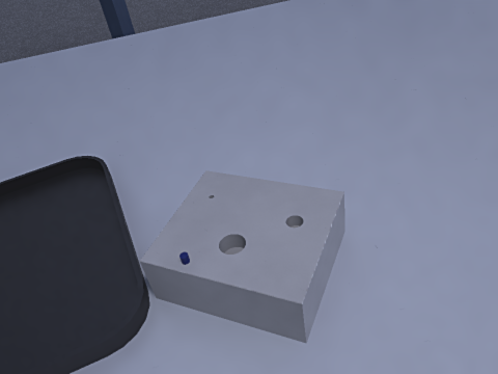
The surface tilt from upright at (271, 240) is 90°.
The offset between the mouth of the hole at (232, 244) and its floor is 16 mm.
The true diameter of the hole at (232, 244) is 22 mm.
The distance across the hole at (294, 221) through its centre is 14 mm.
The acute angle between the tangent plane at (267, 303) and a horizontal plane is 90°.
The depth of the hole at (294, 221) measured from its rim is 12 mm.
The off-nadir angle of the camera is 51°.
